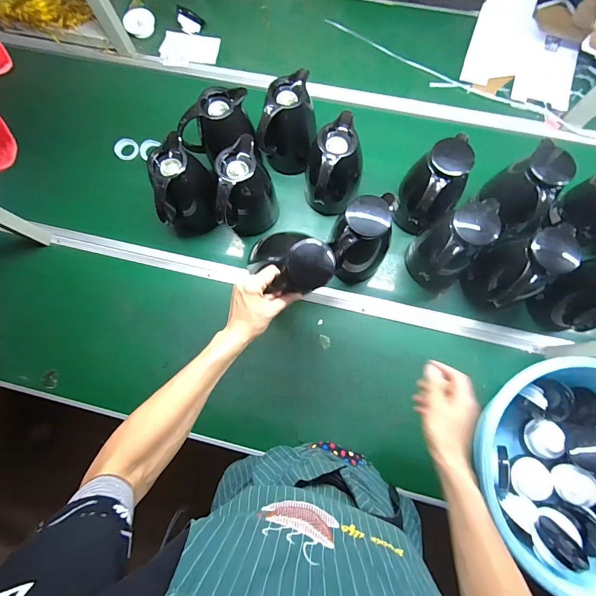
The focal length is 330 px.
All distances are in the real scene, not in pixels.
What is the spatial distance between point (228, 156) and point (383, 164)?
38.9cm

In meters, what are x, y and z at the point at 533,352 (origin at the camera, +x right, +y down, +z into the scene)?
(0.507, 0.115, 0.721)

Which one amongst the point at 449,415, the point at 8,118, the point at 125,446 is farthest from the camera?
the point at 8,118

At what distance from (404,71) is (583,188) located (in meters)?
0.54

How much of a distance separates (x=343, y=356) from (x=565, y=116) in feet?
2.67

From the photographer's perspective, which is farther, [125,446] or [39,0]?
[39,0]

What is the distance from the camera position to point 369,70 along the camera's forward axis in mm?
923

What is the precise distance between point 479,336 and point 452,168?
1.228 ft

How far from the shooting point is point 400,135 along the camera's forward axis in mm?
780

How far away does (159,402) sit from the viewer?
0.43 meters

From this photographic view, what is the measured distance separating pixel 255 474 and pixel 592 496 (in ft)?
1.95

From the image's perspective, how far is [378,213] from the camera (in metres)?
0.57

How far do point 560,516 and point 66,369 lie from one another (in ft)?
3.35

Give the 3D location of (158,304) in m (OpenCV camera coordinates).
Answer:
(-0.324, 0.014, 0.779)

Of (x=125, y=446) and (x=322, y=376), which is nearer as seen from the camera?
(x=125, y=446)

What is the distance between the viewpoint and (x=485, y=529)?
15.69 inches

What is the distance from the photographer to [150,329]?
2.564 feet

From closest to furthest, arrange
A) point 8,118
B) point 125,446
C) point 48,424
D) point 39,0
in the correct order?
point 125,446 → point 8,118 → point 39,0 → point 48,424

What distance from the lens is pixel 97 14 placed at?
83.8 centimetres

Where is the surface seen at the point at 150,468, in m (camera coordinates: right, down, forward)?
(-0.171, 0.197, 0.399)

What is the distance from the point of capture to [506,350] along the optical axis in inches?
28.96

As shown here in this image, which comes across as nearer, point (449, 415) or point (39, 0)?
point (449, 415)

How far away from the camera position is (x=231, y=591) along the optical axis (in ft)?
0.78
